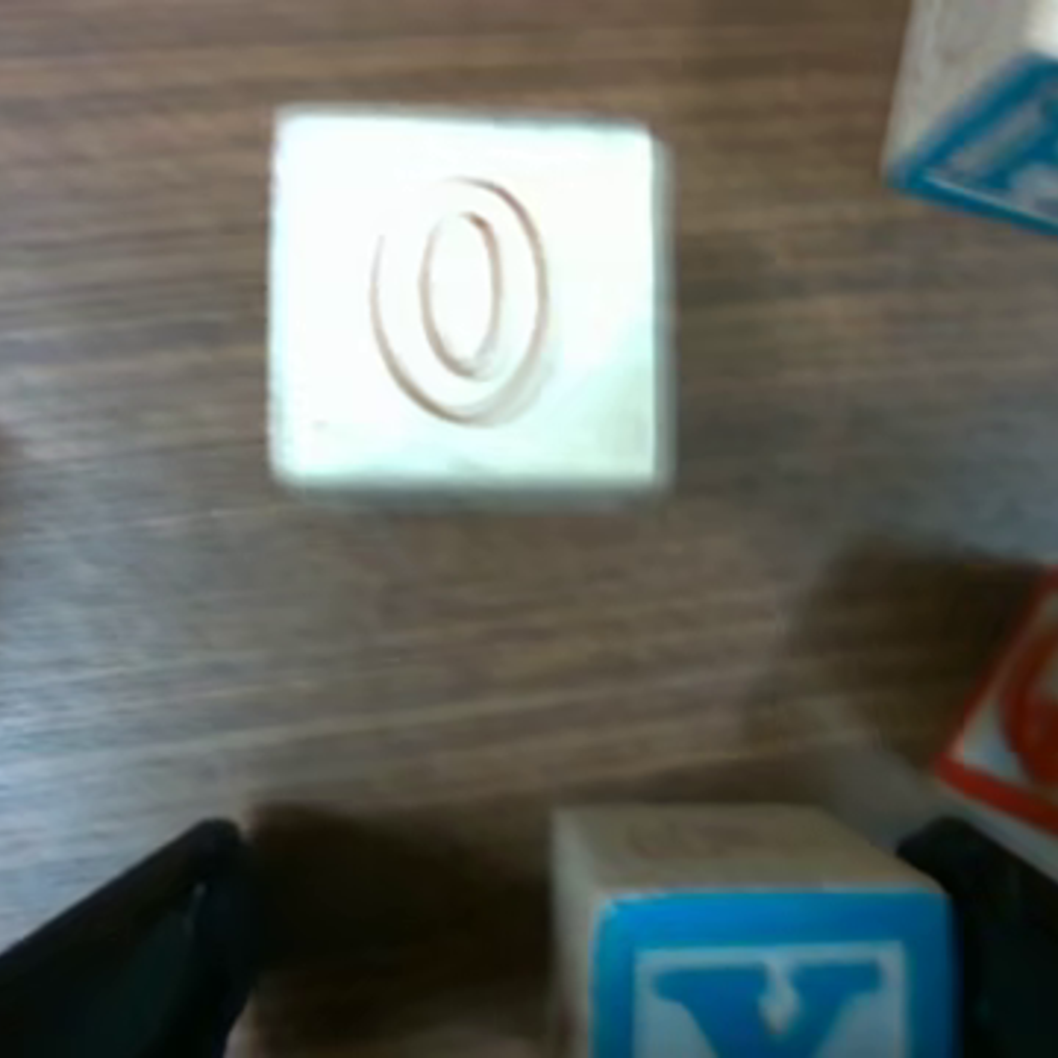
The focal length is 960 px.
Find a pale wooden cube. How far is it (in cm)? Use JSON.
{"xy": [474, 224], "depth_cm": 8.1}
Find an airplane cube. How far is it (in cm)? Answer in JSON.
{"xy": [753, 930], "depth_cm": 7.8}
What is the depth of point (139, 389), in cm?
10.7
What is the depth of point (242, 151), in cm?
11.0
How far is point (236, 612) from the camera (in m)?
0.107
